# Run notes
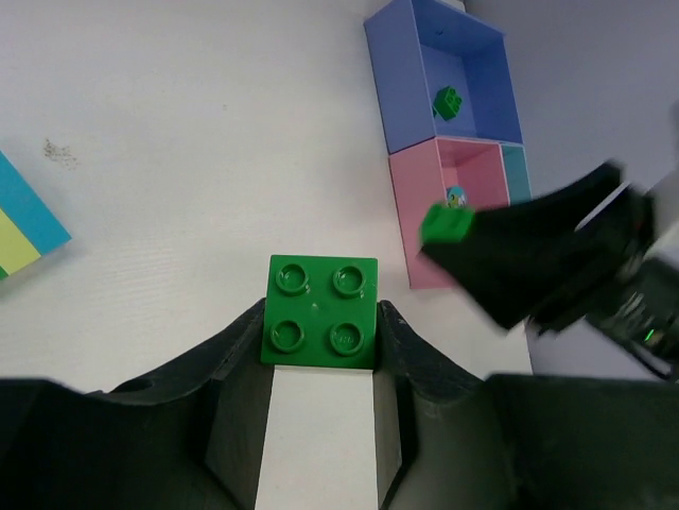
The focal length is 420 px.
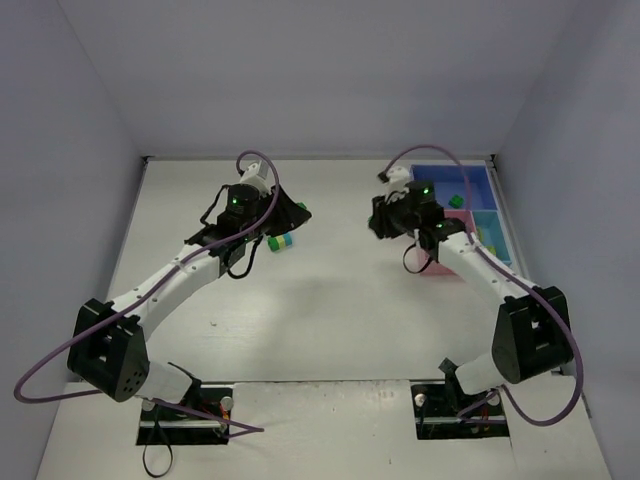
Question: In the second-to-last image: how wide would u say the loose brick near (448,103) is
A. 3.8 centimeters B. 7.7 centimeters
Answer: A. 3.8 centimeters

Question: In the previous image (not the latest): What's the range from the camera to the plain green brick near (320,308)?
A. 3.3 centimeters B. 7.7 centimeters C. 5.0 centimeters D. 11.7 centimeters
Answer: D. 11.7 centimeters

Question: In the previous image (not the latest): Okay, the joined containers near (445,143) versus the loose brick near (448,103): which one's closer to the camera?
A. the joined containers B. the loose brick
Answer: A. the joined containers

